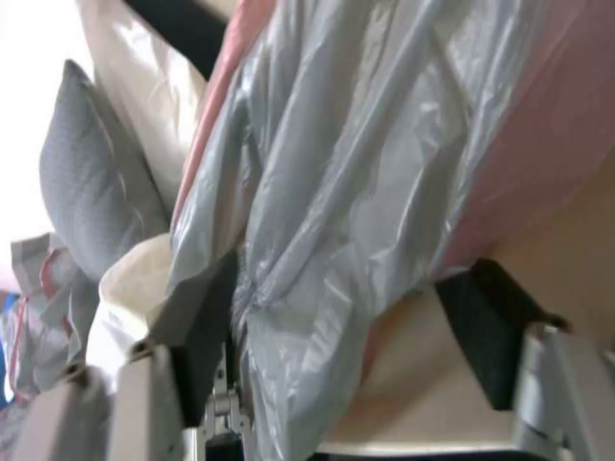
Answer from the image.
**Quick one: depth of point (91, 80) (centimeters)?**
I'd estimate 61.0 cm.

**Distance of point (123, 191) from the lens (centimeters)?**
Around 59.8 cm.

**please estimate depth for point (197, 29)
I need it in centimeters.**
69.7 cm or so.

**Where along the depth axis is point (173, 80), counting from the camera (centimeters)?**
Around 65.0 cm.

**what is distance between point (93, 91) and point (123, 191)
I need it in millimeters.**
~157 mm

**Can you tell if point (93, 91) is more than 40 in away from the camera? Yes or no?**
No.

